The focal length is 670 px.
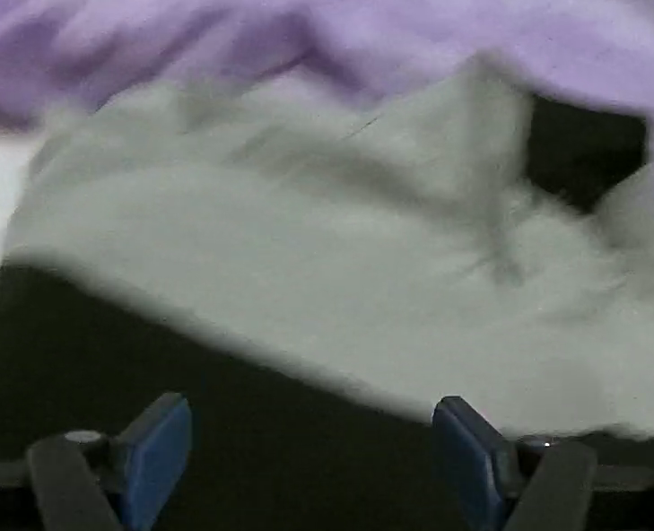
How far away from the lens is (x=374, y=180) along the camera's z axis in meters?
0.355

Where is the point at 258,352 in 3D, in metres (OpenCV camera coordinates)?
(-0.026, 0.033, 0.248)

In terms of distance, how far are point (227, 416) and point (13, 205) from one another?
15.3 centimetres

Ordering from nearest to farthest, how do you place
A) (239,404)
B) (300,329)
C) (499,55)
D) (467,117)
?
1. (239,404)
2. (300,329)
3. (467,117)
4. (499,55)

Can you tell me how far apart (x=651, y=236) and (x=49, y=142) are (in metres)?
0.366

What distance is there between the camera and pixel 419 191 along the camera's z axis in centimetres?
36.2

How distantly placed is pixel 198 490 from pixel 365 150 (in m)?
0.214

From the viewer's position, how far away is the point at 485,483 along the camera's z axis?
0.099 metres

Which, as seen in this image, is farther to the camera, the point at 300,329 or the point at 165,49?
the point at 165,49

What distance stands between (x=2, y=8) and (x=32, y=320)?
0.672 feet

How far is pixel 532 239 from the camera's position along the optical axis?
39.1 cm

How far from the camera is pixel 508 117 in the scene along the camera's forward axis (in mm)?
366

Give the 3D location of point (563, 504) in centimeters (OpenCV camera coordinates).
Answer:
(3.1, 3.1, 7.8)

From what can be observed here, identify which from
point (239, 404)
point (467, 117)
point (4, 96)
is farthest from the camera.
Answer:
point (467, 117)

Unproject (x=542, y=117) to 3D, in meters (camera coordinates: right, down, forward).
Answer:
(0.144, -0.098, 0.419)

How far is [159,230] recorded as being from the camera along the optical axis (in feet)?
0.881

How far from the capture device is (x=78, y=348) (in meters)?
0.217

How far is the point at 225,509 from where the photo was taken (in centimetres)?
19.9

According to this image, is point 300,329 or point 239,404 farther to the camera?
point 300,329

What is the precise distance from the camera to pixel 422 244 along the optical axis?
13.72 inches

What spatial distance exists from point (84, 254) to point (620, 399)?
10.55 inches

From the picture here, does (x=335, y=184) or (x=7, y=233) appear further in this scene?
(x=335, y=184)

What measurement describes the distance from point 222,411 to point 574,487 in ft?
0.522
